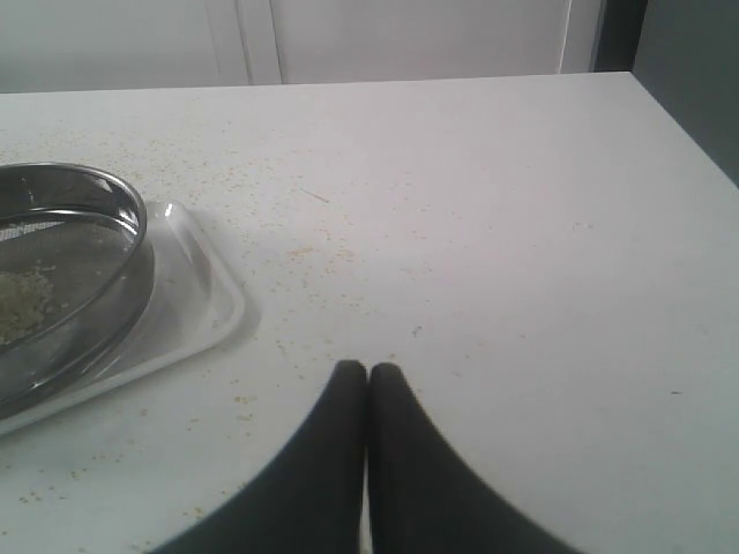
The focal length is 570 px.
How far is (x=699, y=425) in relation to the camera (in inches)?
11.30

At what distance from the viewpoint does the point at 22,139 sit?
0.62m

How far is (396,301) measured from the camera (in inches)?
14.72

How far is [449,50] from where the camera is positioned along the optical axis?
930 millimetres

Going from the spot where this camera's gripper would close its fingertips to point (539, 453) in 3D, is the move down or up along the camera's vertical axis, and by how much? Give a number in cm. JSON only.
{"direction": "down", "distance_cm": 6.5}

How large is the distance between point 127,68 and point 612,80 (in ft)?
2.49

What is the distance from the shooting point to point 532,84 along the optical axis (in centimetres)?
66.1

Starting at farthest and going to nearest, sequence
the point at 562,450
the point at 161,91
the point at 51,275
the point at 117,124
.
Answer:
the point at 161,91 > the point at 117,124 > the point at 51,275 > the point at 562,450

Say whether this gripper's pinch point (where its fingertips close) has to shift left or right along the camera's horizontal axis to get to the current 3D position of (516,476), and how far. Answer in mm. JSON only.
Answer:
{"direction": "right", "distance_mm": 71}

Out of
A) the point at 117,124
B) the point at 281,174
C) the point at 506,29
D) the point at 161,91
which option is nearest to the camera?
the point at 281,174

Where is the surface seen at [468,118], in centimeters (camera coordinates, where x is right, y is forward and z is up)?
(10.5, 59.9, 14.3)

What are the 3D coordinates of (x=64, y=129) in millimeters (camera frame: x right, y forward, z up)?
(-335, 633, 137)

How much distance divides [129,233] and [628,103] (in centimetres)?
50.6

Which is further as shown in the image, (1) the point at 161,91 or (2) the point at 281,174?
(1) the point at 161,91

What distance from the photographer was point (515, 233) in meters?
0.43

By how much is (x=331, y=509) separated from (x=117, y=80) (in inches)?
41.63

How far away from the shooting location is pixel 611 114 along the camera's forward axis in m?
0.58

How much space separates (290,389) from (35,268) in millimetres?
221

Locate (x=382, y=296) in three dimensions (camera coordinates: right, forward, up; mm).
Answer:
(10, 379, -28)

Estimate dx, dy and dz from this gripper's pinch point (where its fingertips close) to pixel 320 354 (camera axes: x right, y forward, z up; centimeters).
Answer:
(-2.8, 21.9, -2.8)

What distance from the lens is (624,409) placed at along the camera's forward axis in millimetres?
297

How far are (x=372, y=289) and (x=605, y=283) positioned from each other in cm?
15.4

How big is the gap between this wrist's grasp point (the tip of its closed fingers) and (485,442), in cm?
18.6

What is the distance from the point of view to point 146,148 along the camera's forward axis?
58.6 cm

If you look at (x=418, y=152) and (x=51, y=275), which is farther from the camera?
(x=418, y=152)

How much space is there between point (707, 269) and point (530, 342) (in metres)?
0.14

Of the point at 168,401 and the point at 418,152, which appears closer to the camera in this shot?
the point at 168,401
